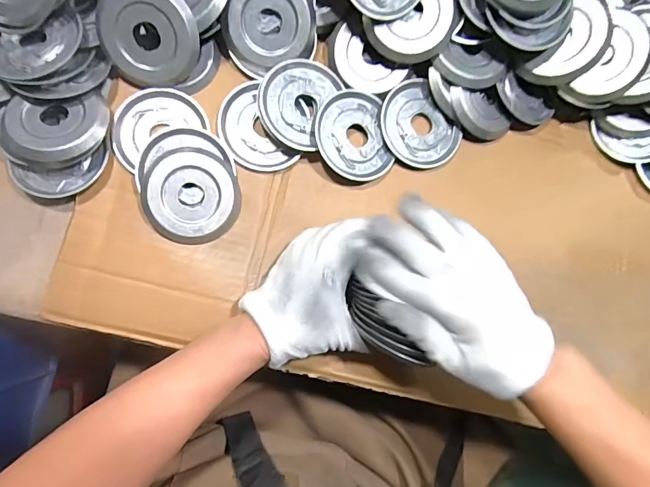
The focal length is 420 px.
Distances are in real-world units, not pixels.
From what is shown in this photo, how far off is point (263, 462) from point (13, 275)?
278mm

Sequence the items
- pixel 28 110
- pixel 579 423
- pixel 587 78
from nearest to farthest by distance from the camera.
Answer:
pixel 579 423, pixel 28 110, pixel 587 78

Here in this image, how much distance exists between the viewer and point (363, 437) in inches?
19.15

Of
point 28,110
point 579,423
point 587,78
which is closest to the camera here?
point 579,423

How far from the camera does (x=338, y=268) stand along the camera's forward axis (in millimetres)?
336

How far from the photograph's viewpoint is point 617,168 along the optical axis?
46.9 centimetres

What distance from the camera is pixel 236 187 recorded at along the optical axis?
0.390 metres

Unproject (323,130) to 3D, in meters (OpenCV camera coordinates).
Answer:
(-0.002, -0.104, 0.395)

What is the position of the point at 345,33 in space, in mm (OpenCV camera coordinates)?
(19, -203, 416)

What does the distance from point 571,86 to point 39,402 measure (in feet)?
2.473

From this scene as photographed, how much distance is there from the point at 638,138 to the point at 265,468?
0.504m

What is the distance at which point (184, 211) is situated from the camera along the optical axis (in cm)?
37.8

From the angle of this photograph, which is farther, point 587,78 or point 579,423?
point 587,78

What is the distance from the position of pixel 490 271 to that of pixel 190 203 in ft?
0.869

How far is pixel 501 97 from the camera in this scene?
43.6cm

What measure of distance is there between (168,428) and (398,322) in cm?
18.2

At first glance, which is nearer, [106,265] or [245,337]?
[245,337]

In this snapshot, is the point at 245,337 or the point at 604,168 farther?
the point at 604,168

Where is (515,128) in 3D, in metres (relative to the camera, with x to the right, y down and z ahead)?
(0.202, -0.122, 0.461)

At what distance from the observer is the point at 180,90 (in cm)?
39.9

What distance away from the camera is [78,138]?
14.02 inches

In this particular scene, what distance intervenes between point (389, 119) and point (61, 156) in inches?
11.69

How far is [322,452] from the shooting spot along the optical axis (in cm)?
46.0
